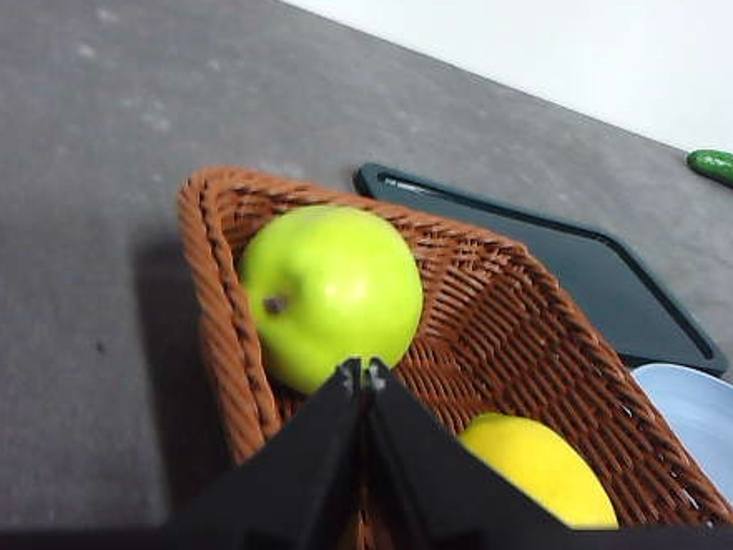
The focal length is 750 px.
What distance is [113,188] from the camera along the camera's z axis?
37.8 cm

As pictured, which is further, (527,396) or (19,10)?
(19,10)

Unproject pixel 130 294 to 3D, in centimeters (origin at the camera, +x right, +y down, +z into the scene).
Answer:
(-10.1, 0.8, 32.4)

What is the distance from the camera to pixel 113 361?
11.49 inches

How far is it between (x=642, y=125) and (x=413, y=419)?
3.380ft

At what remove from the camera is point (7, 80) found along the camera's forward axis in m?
0.41

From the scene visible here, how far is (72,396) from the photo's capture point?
27.1 centimetres

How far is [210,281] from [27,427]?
0.254ft

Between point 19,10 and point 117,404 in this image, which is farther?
point 19,10

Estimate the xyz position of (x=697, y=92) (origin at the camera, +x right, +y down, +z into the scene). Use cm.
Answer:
(45.0, -24.9, 102.1)

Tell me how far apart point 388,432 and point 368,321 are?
16.6 cm

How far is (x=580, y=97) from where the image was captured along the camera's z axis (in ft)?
3.22

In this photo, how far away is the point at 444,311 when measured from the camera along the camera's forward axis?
15.24 inches

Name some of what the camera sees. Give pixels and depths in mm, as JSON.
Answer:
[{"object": "green apple", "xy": [331, 293], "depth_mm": 261}, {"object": "lemon", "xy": [542, 471], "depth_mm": 250}, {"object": "basket", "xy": [517, 333], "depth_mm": 377}]

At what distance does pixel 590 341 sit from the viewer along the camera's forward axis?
35.0 centimetres

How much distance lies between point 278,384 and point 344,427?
0.20 meters

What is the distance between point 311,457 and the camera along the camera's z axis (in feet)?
0.31
